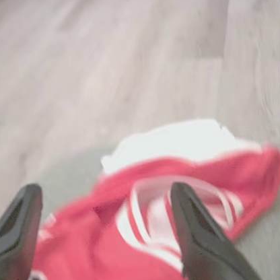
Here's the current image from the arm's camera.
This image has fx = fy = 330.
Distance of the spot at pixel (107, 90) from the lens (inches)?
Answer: ~41.1 in
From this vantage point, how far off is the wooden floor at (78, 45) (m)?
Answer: ~1.322 m
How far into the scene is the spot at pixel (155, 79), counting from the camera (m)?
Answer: ~1.049 m
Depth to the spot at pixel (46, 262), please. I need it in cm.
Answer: ~15.8 cm
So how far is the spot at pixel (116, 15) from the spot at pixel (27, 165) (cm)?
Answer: ~88.5 cm
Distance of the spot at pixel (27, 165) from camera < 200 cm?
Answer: yes
